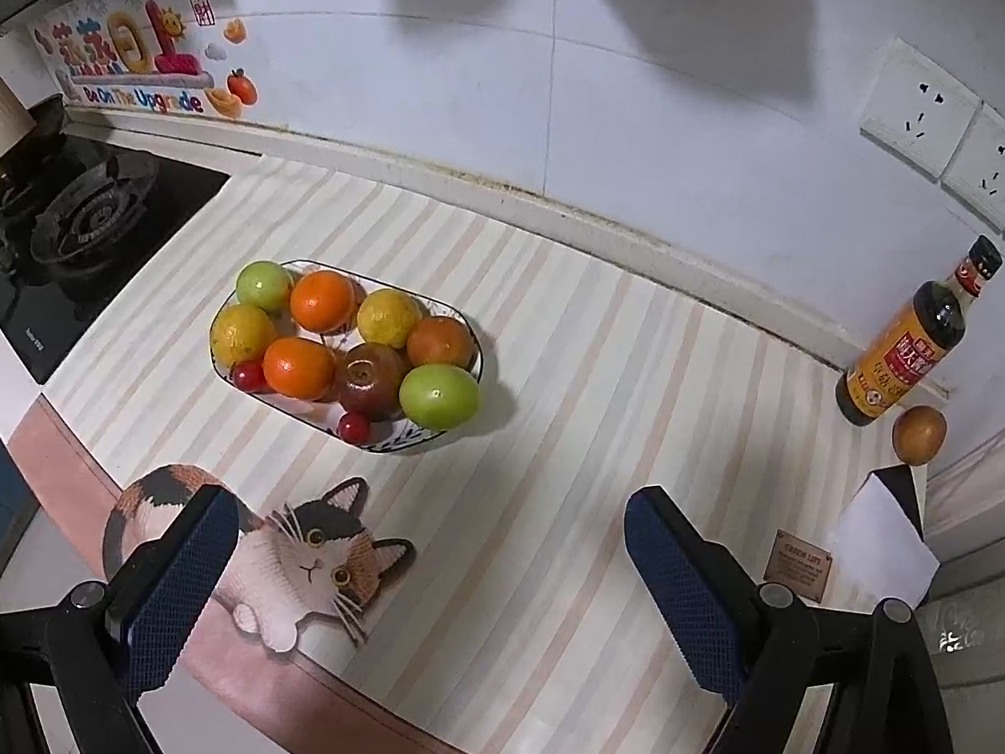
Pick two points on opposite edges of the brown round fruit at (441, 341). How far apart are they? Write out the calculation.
Actual size ~ 5.5 cm
Edge pixels: (407, 339), (474, 343)
Apparent size = sqrt((474 - 407)**2 + (343 - 339)**2) = 67 px
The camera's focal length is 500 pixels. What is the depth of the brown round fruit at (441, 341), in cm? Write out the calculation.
Depth = focal length * actual size / apparent size = 500 * 5.5 / 67 = 41.0 cm
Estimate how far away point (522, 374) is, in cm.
44.8
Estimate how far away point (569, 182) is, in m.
0.472
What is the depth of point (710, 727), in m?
0.260
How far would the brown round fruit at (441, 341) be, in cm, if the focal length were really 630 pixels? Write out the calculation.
Depth = focal length * actual size / apparent size = 630 * 5.5 / 67 = 51.7 cm
